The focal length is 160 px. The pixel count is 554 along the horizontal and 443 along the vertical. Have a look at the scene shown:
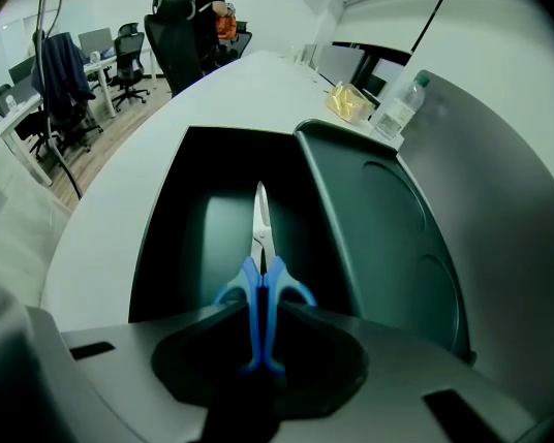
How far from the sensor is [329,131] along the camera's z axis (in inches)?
5.42

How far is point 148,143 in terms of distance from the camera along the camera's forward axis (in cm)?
17.2

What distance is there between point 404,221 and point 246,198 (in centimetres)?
15.0

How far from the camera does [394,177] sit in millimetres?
144

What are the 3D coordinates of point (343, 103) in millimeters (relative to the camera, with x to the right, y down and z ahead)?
(211, -368, 405)

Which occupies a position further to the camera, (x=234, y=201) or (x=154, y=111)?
(x=154, y=111)

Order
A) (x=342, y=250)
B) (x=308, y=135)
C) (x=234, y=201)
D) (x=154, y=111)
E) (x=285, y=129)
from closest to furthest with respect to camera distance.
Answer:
1. (x=342, y=250)
2. (x=308, y=135)
3. (x=234, y=201)
4. (x=285, y=129)
5. (x=154, y=111)

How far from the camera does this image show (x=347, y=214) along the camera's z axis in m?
0.093

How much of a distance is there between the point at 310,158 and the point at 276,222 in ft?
0.233

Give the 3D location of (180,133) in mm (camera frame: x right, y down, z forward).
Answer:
(-146, -136, 196)

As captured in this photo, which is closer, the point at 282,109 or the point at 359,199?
the point at 359,199

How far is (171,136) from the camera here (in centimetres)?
18.9

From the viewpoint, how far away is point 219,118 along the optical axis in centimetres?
24.2

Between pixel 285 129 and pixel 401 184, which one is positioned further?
pixel 285 129

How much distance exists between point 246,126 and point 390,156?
0.226 m

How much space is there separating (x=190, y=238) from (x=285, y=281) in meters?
0.091

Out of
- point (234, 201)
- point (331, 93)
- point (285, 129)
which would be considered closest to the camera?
point (234, 201)

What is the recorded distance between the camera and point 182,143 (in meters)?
0.109

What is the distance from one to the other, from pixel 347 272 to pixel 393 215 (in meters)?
0.073

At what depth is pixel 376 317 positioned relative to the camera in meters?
0.063

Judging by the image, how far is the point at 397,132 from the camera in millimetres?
329

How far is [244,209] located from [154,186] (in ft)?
0.350

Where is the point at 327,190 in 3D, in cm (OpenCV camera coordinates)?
(3.3, -2.0, 9.9)
